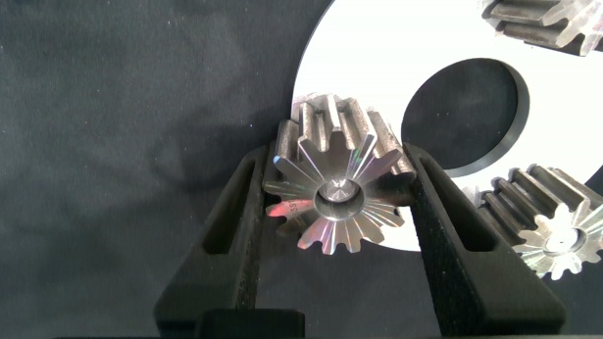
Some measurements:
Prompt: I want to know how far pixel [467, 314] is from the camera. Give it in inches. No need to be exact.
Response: 3 inches

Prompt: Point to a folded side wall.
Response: no folded side wall in view

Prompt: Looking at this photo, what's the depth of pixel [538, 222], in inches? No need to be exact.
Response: 5 inches

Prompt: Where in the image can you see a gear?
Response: [334, 185]

